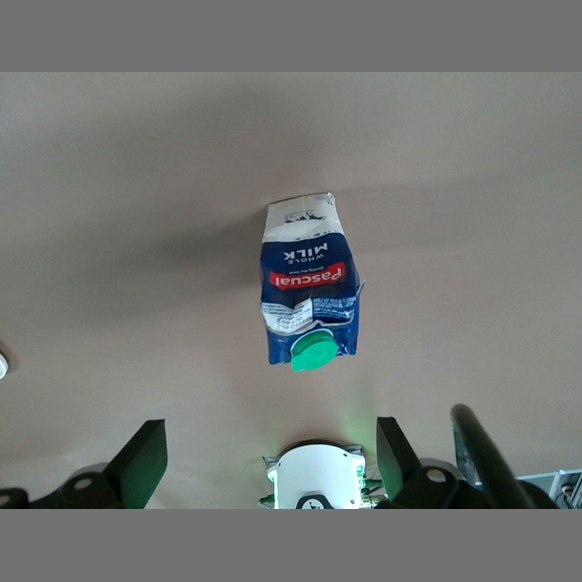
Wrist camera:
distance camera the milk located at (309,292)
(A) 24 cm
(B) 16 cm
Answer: A
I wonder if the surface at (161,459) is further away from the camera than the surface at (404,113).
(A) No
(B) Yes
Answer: A
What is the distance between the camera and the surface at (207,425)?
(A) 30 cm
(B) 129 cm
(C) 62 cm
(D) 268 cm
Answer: C
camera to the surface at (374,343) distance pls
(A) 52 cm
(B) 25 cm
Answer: A
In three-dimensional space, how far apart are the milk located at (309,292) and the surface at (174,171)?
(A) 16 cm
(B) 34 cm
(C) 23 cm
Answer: C
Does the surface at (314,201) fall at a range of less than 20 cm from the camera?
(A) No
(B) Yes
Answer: A
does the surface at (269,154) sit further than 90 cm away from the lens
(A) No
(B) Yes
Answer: A
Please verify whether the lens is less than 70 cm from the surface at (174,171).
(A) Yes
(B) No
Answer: A
